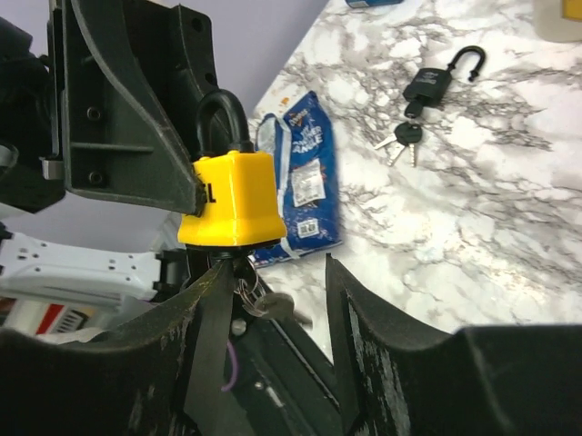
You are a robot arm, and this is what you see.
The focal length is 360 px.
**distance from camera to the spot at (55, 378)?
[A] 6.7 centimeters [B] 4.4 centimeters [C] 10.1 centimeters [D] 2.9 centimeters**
[B] 4.4 centimeters

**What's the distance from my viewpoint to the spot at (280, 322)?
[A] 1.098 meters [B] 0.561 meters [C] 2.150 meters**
[B] 0.561 meters

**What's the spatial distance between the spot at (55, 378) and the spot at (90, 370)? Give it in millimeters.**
4 millimeters

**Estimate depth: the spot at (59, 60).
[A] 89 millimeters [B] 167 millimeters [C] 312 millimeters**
[B] 167 millimeters

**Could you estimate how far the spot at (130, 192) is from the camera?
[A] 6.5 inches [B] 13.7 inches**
[A] 6.5 inches

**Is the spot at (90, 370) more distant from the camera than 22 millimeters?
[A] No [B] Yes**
[B] Yes

